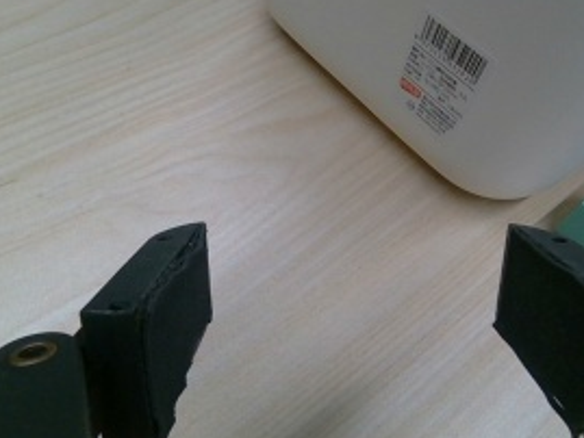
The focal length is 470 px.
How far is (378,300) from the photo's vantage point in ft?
0.533

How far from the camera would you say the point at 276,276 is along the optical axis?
16.4cm

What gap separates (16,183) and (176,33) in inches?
3.96

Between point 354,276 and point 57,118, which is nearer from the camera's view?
point 354,276

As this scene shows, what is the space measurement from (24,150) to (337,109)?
0.126m

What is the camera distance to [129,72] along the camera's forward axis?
21.1 centimetres

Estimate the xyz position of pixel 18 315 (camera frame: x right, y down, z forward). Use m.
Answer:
(-0.086, 0.031, 0.152)

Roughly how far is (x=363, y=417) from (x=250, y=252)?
0.067 m

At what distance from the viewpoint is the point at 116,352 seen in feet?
0.226

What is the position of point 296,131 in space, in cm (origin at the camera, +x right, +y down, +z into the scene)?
(0.2, -3.7, 20.0)

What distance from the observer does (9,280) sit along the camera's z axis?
0.517 ft

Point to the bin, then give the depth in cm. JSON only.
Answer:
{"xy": [509, 61], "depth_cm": 13.1}

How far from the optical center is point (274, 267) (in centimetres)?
16.6

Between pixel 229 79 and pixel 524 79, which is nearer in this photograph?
pixel 524 79

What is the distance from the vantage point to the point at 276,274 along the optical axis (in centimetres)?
16.5

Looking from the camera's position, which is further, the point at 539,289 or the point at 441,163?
the point at 441,163

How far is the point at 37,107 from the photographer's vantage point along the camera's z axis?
19.7 cm

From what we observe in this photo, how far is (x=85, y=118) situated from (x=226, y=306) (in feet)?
0.330
